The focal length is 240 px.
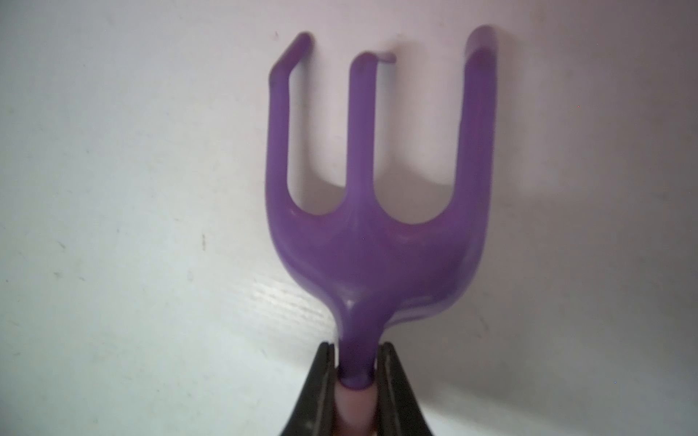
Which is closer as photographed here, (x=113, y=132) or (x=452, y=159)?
(x=452, y=159)

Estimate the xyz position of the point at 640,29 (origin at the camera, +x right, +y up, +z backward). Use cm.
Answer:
(8.7, 5.2, -7.4)

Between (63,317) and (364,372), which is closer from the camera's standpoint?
(364,372)

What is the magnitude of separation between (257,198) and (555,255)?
0.367 feet

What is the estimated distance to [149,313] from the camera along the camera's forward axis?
0.394ft

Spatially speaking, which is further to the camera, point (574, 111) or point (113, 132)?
point (113, 132)

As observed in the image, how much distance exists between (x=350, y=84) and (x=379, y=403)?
90mm

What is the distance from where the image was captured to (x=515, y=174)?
0.083m

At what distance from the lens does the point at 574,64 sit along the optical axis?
77 mm

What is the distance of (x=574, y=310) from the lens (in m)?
0.085

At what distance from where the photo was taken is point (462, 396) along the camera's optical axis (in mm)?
97

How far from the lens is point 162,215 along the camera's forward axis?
11.2cm

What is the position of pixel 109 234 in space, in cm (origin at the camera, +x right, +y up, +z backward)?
(-11.8, -0.8, -11.9)

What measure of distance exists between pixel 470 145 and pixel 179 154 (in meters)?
0.117

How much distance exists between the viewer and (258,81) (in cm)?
9.5

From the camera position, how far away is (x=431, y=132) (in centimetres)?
8.5

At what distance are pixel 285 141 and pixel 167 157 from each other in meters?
0.059

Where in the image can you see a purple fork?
[373,257]
